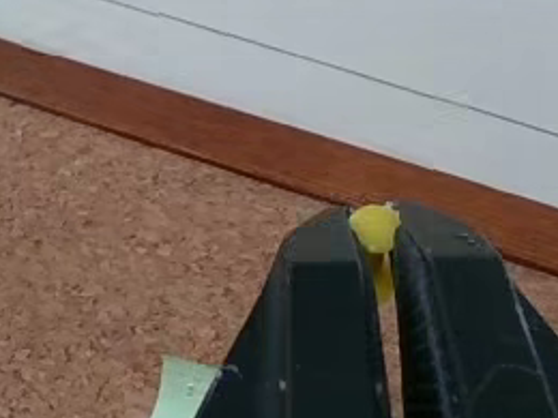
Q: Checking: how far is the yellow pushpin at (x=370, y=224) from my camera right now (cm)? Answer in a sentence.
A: In this image, the depth of the yellow pushpin at (x=370, y=224) is roughly 9.2 centimetres.
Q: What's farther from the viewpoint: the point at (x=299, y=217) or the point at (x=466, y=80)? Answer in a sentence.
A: From the camera's viewpoint, the farther of the point at (x=299, y=217) and the point at (x=466, y=80) is the point at (x=466, y=80).
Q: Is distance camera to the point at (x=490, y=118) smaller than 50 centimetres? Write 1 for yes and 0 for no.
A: 1
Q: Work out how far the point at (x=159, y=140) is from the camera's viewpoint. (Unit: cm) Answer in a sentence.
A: The point at (x=159, y=140) lies at roughly 19.8 centimetres from the camera.
